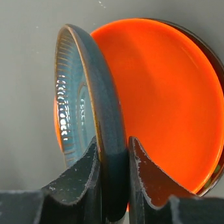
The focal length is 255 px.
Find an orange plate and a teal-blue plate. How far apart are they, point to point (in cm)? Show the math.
Orange plate: pixel (176, 99), depth: about 19.9 cm
Teal-blue plate: pixel (87, 119), depth: about 20.7 cm
Gap in the image plane: about 7.2 cm
Depth gap = 20.7 - 19.9 = 0.8 cm
Total distance = sqrt(gap in the image plane^2 + depth gap^2) = sqrt(7.2^2 + 0.8^2) = 7.2 cm
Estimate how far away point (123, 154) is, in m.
0.11
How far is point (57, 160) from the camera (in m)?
0.28
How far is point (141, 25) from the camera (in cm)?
19.2
